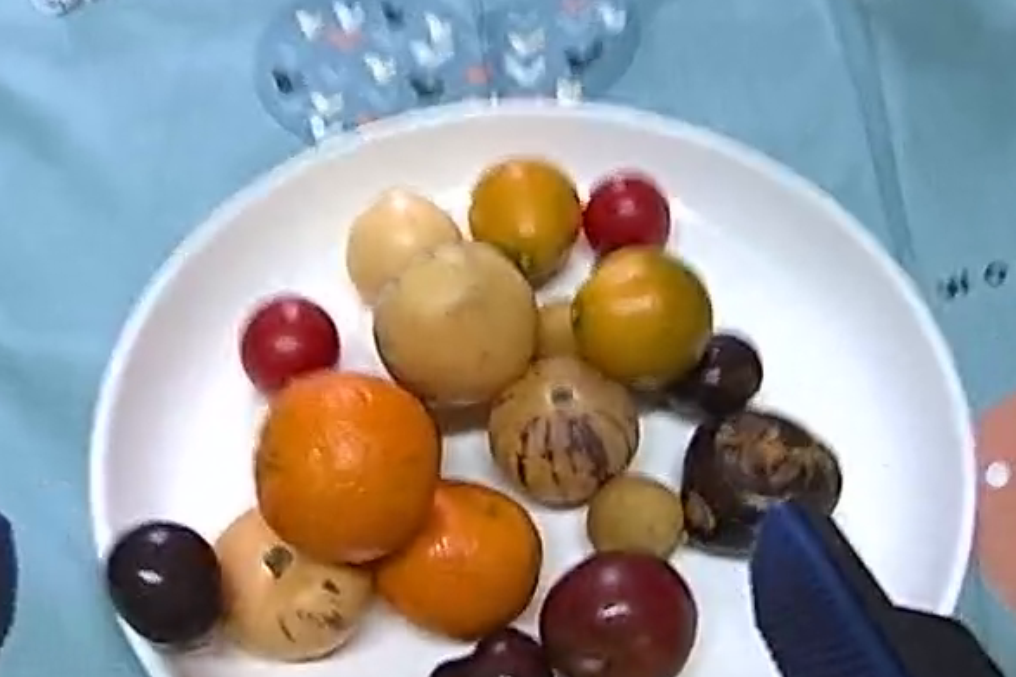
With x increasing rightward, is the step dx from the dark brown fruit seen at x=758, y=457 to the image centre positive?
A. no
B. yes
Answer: A
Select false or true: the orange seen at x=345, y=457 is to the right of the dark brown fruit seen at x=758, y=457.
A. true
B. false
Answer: B
